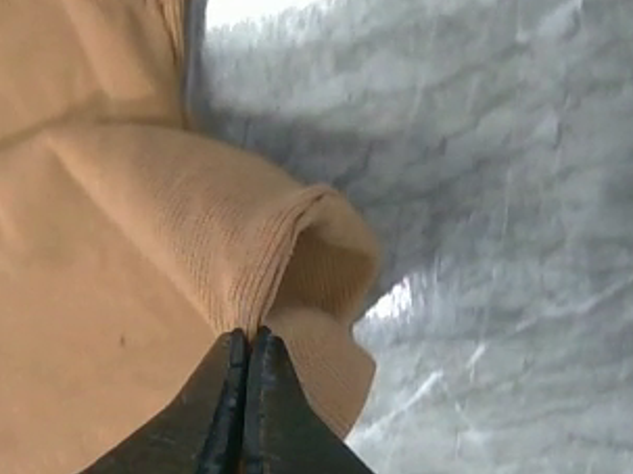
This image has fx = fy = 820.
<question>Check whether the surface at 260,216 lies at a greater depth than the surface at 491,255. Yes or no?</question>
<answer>no</answer>
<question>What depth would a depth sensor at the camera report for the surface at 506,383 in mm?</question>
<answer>230</answer>
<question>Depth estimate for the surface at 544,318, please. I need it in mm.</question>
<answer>222</answer>
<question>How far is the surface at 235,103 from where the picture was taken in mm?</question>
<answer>227</answer>
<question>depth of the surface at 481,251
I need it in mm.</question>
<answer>221</answer>
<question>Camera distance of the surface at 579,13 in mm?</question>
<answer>198</answer>
